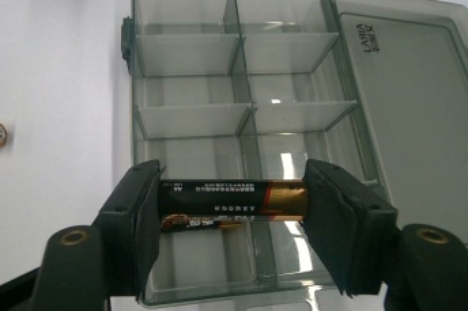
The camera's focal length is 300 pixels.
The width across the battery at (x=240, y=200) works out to 1 cm.
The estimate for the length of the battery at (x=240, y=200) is 4 cm.
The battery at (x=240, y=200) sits 8 cm from the camera.
